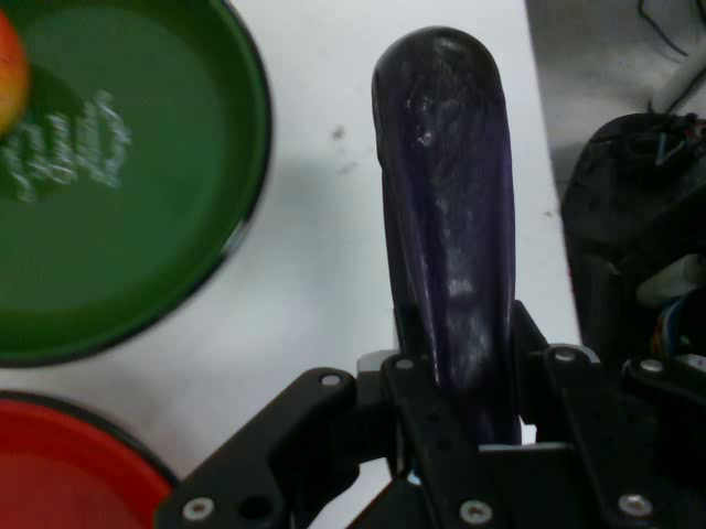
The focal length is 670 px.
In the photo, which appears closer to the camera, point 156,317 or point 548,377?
point 548,377

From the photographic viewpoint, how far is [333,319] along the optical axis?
328 millimetres

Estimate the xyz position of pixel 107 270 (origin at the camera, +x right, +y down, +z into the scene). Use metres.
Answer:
(-0.120, 0.003, 0.328)

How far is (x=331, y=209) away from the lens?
1.116ft

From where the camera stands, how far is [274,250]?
0.336 m

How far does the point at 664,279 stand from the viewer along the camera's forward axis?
683mm

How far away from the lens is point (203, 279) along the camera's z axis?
0.309 m

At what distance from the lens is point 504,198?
0.587ft

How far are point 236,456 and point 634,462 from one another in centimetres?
6.6

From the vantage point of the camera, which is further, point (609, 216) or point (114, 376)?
point (609, 216)

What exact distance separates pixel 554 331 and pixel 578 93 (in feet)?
2.346

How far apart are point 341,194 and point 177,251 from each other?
0.087 meters

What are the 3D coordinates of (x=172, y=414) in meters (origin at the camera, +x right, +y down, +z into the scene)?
(-0.086, 0.072, 0.320)

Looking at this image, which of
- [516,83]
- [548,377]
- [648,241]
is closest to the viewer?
[548,377]

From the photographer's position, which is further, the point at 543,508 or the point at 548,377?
the point at 548,377

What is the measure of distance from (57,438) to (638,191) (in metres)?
0.676

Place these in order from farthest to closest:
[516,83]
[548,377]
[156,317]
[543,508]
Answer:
[516,83] > [156,317] > [548,377] > [543,508]

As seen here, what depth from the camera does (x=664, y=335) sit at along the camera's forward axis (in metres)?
0.646

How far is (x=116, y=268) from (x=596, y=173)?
61.3 centimetres

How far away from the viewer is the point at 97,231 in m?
0.334

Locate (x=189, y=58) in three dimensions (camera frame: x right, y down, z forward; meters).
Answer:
(-0.085, -0.107, 0.349)

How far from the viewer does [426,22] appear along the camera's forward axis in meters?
0.362

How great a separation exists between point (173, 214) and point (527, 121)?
0.613 ft
